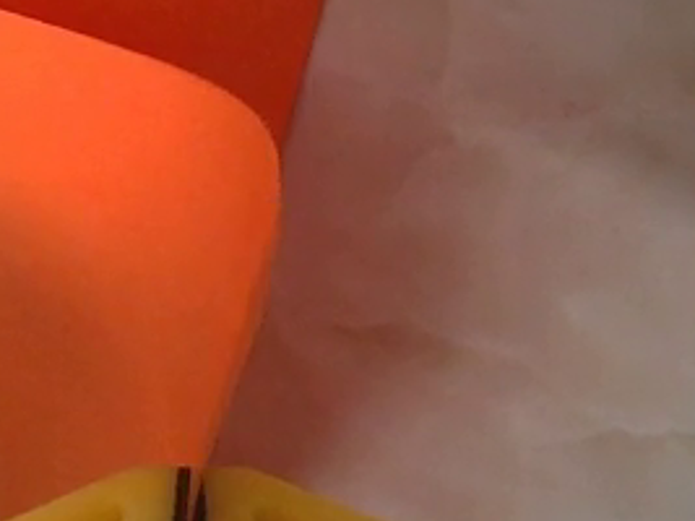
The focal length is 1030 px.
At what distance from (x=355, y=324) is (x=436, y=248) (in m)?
0.021

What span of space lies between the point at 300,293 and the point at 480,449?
0.034 m

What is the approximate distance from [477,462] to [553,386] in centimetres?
1.9

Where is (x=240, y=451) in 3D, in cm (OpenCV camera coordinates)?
(-1.9, 3.3, 18.3)

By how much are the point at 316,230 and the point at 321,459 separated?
40 millimetres

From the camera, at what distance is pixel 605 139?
12.1cm

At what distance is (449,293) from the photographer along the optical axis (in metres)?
0.143

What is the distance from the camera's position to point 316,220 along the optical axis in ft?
0.500

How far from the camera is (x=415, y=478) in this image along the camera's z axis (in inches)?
6.29

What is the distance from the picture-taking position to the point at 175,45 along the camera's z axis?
0.126 m

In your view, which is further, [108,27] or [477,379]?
[477,379]

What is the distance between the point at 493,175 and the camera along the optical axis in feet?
0.432

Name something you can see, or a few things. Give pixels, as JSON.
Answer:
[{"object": "sheet", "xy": [113, 149]}]

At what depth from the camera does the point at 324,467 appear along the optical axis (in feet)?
0.562

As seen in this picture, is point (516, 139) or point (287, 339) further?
point (287, 339)

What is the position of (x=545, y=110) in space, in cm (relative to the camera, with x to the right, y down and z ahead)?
(2.3, -1.8, 12.4)

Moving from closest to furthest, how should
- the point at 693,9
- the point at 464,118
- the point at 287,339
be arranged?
the point at 693,9 < the point at 464,118 < the point at 287,339

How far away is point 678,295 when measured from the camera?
124mm
